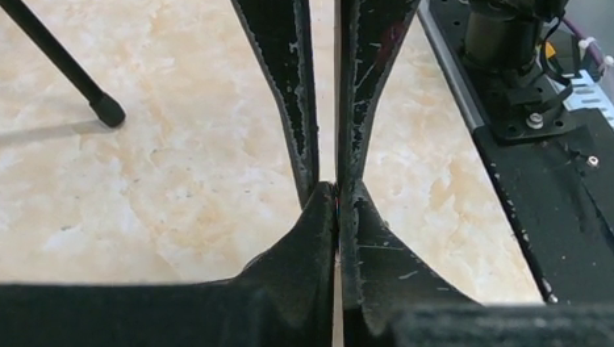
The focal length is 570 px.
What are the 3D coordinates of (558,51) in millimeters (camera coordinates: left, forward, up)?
(-237, 514, 114)

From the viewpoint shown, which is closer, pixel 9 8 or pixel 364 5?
pixel 364 5

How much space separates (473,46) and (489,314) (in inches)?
18.77

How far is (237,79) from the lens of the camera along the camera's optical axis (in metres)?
0.492

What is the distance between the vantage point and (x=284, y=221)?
40.1 cm

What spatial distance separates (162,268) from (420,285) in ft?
1.037

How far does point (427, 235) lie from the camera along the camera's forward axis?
0.393 m

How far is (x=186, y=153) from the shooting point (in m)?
0.439

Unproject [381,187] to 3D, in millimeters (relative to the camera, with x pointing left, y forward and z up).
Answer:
(-55, 418, -10)

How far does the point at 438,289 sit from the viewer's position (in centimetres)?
8.2

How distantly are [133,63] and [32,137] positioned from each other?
0.348 ft

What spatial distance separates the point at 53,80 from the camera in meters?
0.491

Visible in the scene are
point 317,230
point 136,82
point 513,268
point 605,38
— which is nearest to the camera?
point 317,230

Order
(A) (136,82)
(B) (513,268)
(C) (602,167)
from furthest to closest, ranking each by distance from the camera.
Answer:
(A) (136,82) → (C) (602,167) → (B) (513,268)

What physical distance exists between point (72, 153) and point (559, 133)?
37.9 cm

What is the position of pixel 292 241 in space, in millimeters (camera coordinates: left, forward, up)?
(2, 104, -12)

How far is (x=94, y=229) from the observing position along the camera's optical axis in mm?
397

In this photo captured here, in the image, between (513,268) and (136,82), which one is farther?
(136,82)

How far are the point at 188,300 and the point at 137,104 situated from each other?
46.1 cm

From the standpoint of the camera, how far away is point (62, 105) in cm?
47.0

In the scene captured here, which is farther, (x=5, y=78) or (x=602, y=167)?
(x=5, y=78)

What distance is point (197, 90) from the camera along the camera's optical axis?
19.04 inches

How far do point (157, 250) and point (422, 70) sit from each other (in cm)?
27.4
